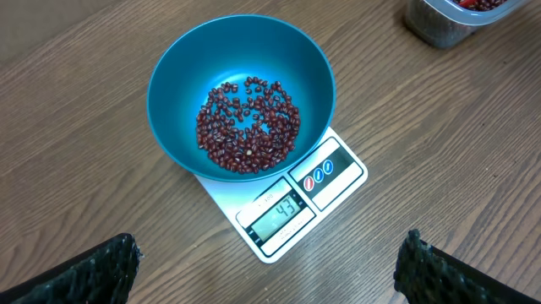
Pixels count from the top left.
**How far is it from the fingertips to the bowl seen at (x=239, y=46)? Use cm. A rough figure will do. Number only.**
25

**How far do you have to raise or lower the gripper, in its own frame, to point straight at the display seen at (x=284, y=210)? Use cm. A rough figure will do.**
down: 11

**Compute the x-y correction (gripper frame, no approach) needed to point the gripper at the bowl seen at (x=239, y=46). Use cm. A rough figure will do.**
left: 3, up: 4

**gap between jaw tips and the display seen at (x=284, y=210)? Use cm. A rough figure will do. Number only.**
20

